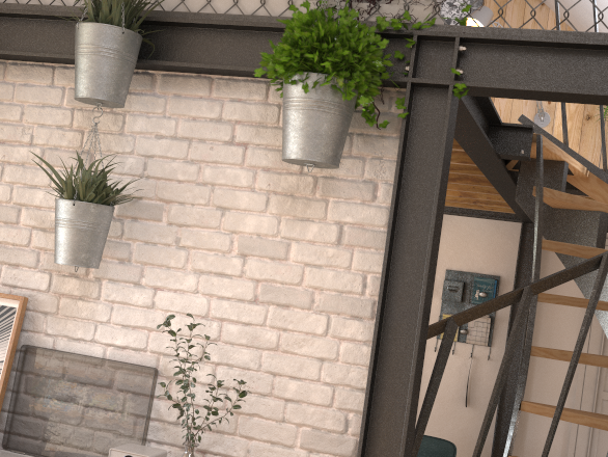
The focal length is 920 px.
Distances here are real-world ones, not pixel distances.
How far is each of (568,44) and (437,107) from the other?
41 centimetres

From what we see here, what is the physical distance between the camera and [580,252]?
399cm

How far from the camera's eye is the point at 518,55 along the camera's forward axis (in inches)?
106

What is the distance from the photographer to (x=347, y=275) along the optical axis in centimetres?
284

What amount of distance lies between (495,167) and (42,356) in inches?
89.4

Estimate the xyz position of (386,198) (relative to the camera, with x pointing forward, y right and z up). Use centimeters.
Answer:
(282, 25, 9)

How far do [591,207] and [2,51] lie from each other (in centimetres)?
263

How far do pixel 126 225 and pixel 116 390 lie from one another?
1.79 feet

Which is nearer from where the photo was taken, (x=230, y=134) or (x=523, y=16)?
(x=230, y=134)

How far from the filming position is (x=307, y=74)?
103 inches

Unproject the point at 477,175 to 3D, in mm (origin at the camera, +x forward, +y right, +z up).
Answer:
(4913, 928, 284)

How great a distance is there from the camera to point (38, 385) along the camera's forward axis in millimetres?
3110

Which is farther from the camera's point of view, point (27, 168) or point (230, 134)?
point (27, 168)

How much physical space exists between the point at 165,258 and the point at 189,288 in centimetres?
13

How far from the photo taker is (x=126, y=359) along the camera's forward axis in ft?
9.98

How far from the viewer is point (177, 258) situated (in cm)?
302

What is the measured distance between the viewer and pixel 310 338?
2.86 meters

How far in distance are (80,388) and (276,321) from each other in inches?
28.5

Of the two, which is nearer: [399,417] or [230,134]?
[399,417]

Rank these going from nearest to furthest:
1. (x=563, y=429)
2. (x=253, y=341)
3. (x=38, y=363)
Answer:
(x=253, y=341) → (x=38, y=363) → (x=563, y=429)

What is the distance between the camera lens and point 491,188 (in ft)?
18.8

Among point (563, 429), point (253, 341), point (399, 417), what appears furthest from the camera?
point (563, 429)

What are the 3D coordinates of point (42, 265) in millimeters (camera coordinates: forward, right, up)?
(3168, -903, -127)
